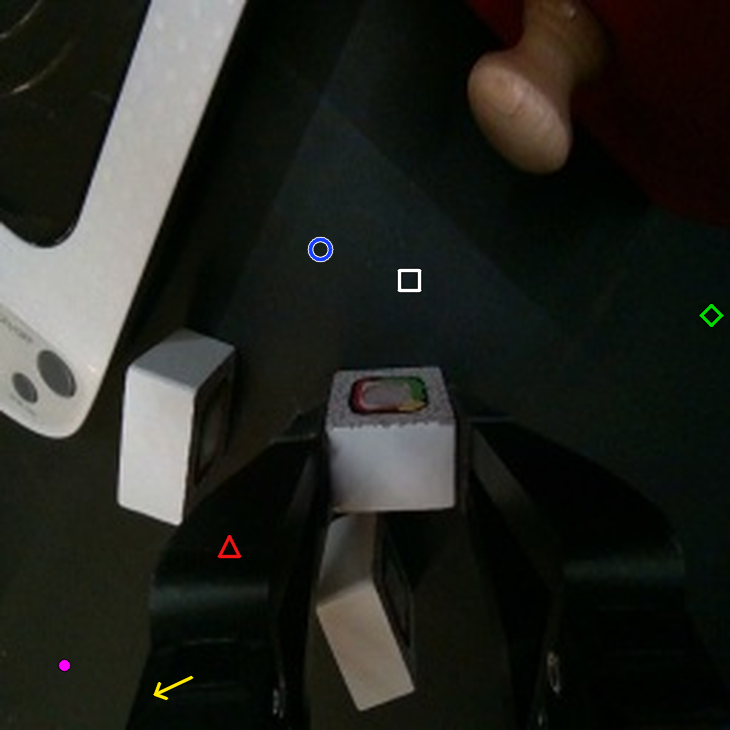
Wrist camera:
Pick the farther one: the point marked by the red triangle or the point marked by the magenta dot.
The point marked by the magenta dot
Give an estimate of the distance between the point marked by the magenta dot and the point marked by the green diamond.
0.271 m
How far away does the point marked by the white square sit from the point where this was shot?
0.148 m
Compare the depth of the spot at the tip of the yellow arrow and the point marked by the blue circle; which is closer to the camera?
The spot at the tip of the yellow arrow
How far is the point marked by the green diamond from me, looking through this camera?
0.142 m
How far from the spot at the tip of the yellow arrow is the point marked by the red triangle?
0.019 m
